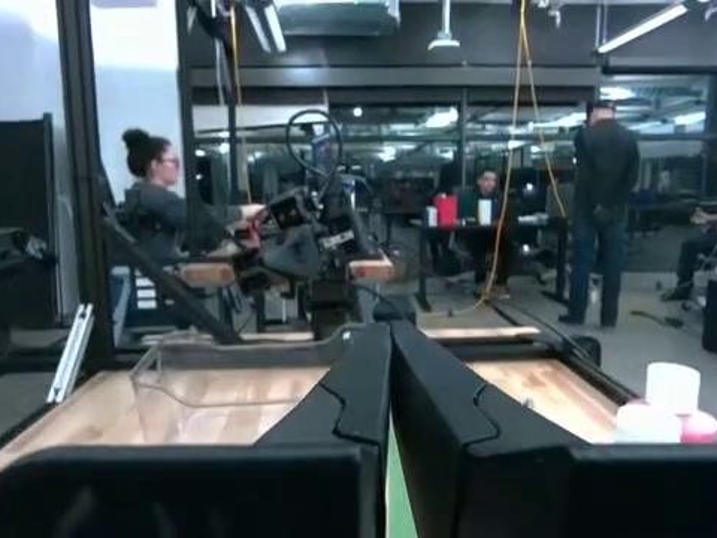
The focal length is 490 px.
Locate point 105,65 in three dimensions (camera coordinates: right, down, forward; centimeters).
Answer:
(-186.2, -149.9, 352.4)

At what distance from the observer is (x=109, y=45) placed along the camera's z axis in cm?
352.0

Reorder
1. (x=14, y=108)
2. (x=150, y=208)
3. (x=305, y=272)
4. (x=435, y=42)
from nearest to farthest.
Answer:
(x=305, y=272) < (x=150, y=208) < (x=14, y=108) < (x=435, y=42)

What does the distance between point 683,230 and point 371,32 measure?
3695mm

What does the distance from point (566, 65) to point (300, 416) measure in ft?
17.785

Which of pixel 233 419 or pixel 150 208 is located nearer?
pixel 233 419

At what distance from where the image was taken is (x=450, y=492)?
67mm

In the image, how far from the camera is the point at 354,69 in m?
4.621

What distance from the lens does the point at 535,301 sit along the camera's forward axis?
15.663 feet

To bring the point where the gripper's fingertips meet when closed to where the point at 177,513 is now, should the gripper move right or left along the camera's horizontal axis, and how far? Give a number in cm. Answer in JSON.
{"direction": "left", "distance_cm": 2.2}

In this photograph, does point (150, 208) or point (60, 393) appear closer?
point (60, 393)

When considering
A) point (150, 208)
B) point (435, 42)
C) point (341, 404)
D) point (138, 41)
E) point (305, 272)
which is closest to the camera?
point (341, 404)

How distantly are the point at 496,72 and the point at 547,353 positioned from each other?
4.477 m

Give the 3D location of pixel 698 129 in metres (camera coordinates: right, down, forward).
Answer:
(3.341, -1.373, 4.782)

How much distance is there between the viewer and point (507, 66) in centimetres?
465.7

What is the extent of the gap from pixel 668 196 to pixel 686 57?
52.11 inches

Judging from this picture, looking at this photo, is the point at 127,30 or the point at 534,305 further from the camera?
the point at 534,305

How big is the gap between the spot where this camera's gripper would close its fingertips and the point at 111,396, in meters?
0.665

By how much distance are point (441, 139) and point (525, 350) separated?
13.711 feet

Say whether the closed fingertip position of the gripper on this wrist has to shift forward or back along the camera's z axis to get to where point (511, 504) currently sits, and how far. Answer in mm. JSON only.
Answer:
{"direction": "back", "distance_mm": 61}

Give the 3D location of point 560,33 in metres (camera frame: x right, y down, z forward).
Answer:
(1.936, -2.251, 4.646)

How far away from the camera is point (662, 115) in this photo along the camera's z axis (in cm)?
478.9

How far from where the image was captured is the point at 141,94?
3605 mm

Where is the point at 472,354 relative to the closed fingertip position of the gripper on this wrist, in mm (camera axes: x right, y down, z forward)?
(175, 120, 678)

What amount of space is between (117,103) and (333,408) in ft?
13.526

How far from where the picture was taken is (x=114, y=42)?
352.4cm

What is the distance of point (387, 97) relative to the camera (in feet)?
15.296
